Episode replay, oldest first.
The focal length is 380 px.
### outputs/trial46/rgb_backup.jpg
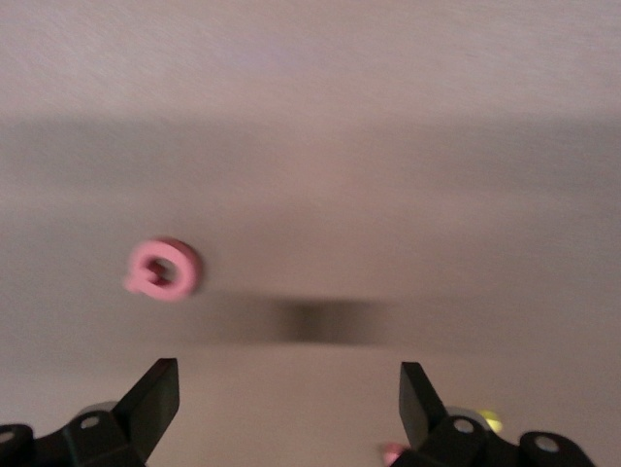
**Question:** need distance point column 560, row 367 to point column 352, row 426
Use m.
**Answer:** 0.121 meters.

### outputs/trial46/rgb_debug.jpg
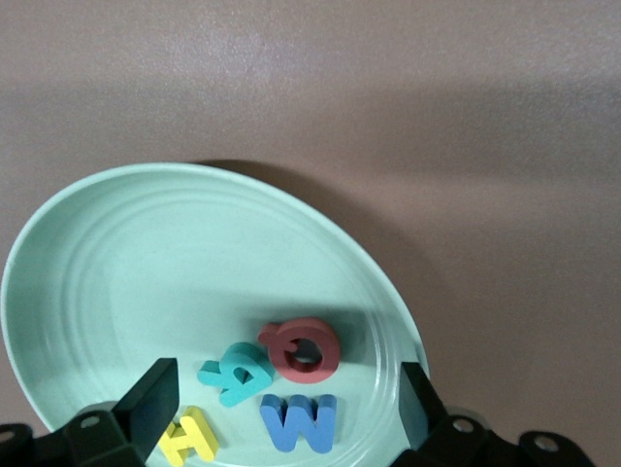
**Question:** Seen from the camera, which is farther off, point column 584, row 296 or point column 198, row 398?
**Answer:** Point column 198, row 398.

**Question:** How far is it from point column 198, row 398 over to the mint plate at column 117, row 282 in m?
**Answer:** 0.075 meters.

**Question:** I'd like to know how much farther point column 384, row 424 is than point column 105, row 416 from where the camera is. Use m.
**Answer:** 0.069 meters.

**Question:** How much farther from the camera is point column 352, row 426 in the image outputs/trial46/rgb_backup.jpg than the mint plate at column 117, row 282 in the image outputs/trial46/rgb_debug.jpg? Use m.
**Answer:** 0.040 meters.

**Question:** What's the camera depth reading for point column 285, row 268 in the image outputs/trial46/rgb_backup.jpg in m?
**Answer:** 0.191 meters.

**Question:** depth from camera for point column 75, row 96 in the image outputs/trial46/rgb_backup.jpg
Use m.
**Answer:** 0.168 meters.

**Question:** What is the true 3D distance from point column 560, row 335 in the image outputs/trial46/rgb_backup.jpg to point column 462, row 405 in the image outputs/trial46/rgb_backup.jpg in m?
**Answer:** 0.066 meters.

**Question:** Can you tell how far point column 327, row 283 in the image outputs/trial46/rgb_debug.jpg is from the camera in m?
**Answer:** 0.165 meters.

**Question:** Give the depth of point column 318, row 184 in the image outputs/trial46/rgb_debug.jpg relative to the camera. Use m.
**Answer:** 0.155 meters.

